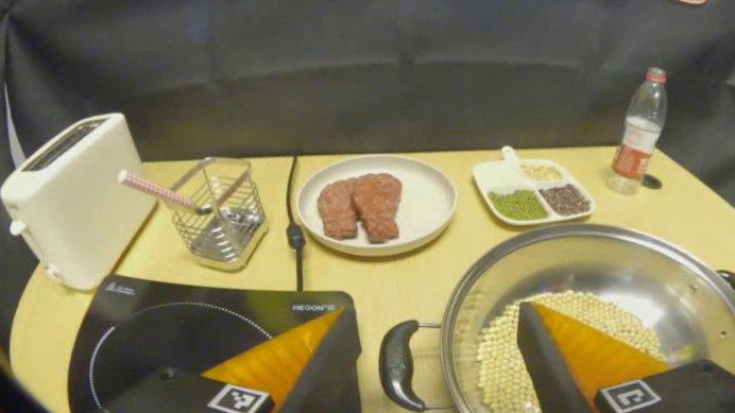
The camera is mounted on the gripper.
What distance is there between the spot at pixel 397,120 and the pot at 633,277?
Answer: Best guess: 45.5 centimetres.
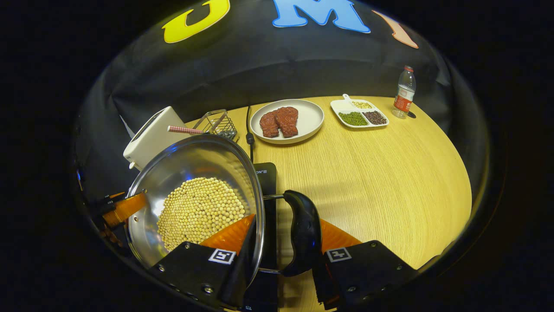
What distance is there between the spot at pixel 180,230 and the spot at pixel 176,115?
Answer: Best guess: 36.9 centimetres.
